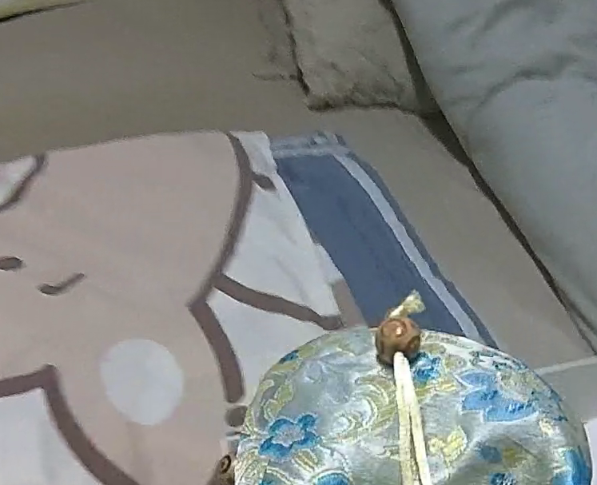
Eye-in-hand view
The picture puts the spot at [57, 435] at a depth of 0.278 m.
Looking through the camera, the spot at [410, 73] is about 0.655 m away.
The spot at [563, 61] lies at roughly 0.495 m from the camera.
Of the spot at [156, 443] and the spot at [141, 61], the one sitting further away is the spot at [141, 61].
Looking through the camera, the spot at [66, 423] is about 0.284 m away.
Relative to the camera, the spot at [244, 355] sits at a depth of 0.323 m.
